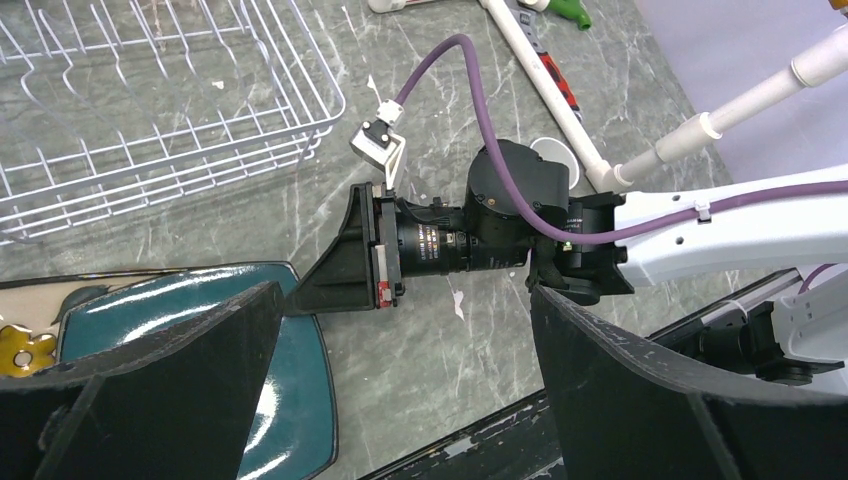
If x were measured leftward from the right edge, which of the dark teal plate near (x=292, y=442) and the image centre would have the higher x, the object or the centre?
the object
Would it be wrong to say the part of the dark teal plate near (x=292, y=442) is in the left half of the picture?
no
